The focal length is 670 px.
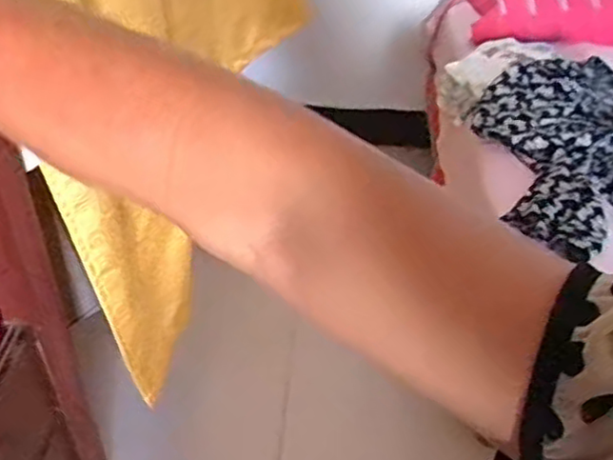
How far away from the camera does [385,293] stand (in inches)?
9.33

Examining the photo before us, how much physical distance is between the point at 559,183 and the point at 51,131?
1046 mm

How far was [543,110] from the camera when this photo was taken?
1.34m

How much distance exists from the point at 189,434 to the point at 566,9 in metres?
1.36

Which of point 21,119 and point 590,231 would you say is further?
point 590,231

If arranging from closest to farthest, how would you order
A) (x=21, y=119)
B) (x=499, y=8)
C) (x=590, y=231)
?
(x=21, y=119) < (x=590, y=231) < (x=499, y=8)

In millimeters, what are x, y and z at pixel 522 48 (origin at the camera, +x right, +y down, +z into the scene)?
(504, -422, 1620)

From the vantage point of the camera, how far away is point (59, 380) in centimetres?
93.2

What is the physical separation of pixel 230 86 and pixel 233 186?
3.9 centimetres

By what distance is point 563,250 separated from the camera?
1.05m

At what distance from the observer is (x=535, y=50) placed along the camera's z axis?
1.61 metres

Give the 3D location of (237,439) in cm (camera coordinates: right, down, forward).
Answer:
(-13.0, 39.3, 123.3)

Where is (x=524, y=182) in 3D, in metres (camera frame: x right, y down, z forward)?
(0.397, -0.085, 1.246)

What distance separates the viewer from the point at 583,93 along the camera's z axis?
4.582ft

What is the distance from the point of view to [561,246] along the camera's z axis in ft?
3.43

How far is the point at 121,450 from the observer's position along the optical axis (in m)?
1.20

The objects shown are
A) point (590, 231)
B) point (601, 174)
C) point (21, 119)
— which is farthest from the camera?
point (601, 174)

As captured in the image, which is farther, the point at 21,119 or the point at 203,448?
the point at 203,448

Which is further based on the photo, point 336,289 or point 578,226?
point 578,226

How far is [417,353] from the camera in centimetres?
23.6

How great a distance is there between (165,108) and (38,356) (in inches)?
28.30

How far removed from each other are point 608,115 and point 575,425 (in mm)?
1300

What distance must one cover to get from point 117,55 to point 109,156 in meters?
0.04
